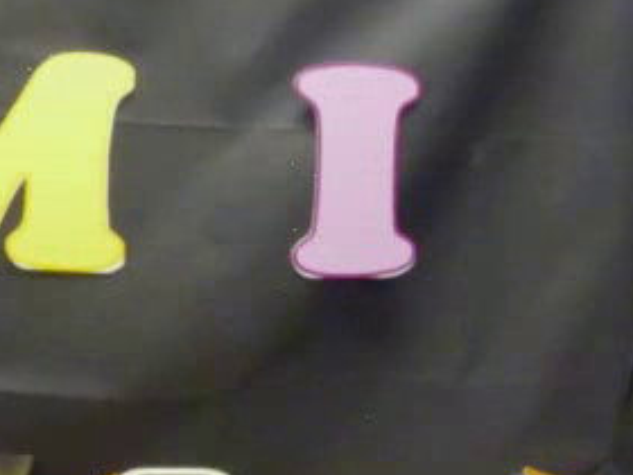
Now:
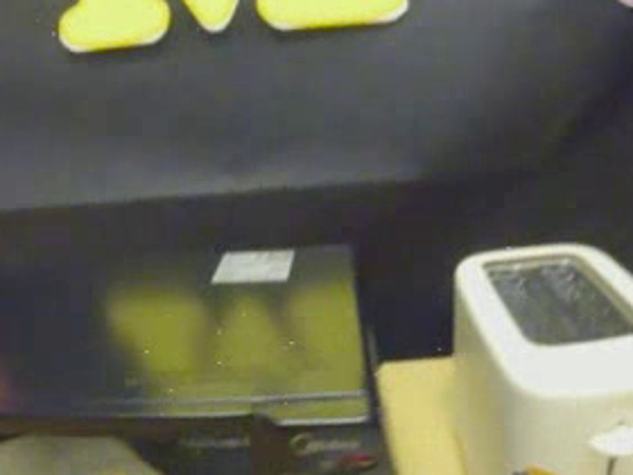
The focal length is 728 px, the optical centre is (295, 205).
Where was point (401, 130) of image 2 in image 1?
[103, 356]
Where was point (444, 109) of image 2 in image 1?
[139, 344]
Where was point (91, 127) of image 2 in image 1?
out of view
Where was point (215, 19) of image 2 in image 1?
out of view
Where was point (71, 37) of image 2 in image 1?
out of view
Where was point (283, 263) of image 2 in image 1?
out of view
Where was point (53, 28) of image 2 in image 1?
out of view
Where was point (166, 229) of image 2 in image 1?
out of view
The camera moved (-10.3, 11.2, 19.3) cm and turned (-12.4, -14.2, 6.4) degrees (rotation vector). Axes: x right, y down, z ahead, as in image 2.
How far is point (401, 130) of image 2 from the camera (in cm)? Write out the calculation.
Match in image 1: (103, 356)
Lens distortion: too large to triangulate
Estimated depth ≈ 69.4 cm
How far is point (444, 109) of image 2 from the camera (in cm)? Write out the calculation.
Match in image 1: (139, 344)
Lens distortion: too large to triangulate
Estimated depth ≈ 68.7 cm
